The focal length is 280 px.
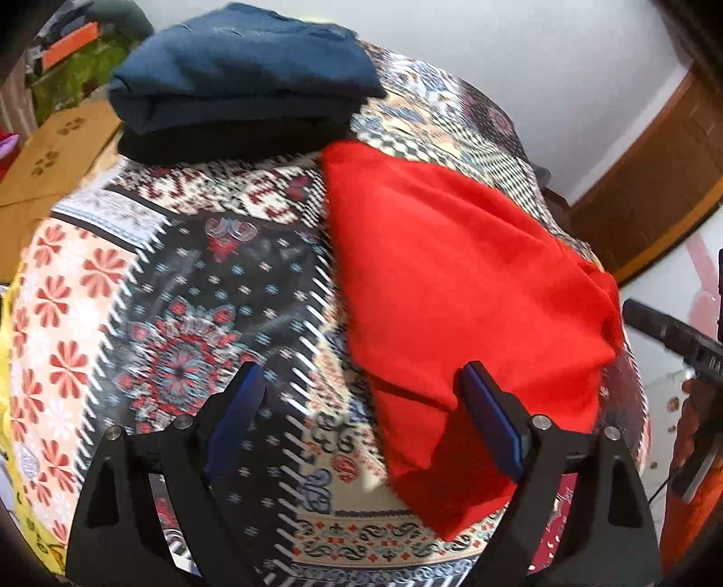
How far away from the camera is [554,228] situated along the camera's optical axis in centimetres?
44.8

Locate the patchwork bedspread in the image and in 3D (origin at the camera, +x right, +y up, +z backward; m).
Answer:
(181, 316), at (-0.112, -0.016, -0.146)

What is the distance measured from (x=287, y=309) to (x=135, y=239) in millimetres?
133

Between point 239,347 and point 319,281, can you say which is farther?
point 319,281

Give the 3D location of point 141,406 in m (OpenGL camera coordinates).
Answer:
(-0.127, -0.066, -0.111)

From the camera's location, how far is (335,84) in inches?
6.41

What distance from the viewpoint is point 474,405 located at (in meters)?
0.09

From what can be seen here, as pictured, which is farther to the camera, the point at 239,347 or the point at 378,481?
the point at 239,347

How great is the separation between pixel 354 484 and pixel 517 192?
1.736ft

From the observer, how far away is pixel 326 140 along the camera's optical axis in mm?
251

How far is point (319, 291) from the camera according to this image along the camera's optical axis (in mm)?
179

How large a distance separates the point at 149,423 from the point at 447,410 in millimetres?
162

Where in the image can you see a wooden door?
[655, 181]

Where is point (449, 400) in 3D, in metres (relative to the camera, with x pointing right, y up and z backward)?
(0.040, -0.050, -0.117)

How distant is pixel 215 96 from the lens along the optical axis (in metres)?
0.15

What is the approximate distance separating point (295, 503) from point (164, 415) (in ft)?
0.29

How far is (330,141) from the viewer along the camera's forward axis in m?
0.25

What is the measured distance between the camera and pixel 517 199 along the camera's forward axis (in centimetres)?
43.7
